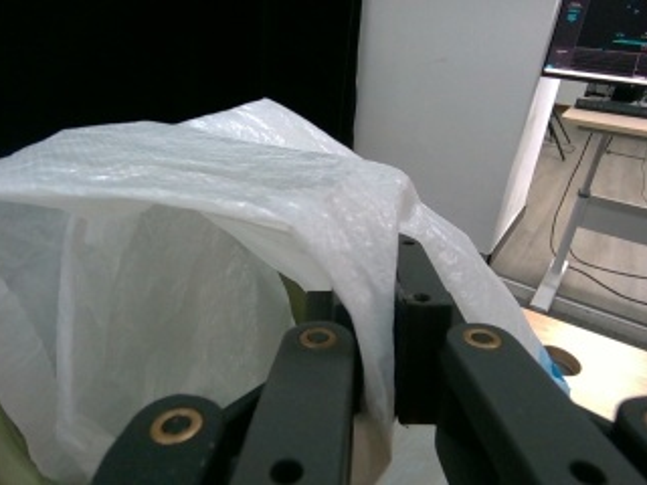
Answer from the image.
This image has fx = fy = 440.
is the surface at x=429, y=162 closer than 3 metres to the camera
(A) No
(B) Yes

(B) Yes

How far does the surface at x=516, y=57 lie from the point of view of this shot?
(A) 0.83 metres
(B) 5.81 metres
(C) 3.04 metres
(D) 1.59 metres

(D) 1.59 metres

please estimate depth for the surface at x=15, y=455
(A) 0.12 metres
(B) 0.06 metres
(C) 0.51 metres
(D) 0.24 metres

(A) 0.12 metres

Compute the depth of the surface at x=599, y=352 in camera coordinates.
(A) 1.51 metres
(B) 0.50 metres
(C) 0.87 metres
(D) 0.28 metres

(B) 0.50 metres

Tell me whether the surface at x=368, y=98 is closer to the camera than the surface at x=21, y=63.
(A) No
(B) Yes

(A) No

What's the camera depth reading for the surface at x=526, y=172?
(A) 9.39 metres
(B) 5.72 metres
(C) 2.12 metres
(D) 3.49 metres

(C) 2.12 metres

Distance of the surface at x=368, y=98 relative to the surface at x=429, y=162?
(A) 0.18 metres
(B) 0.39 metres

(B) 0.39 metres

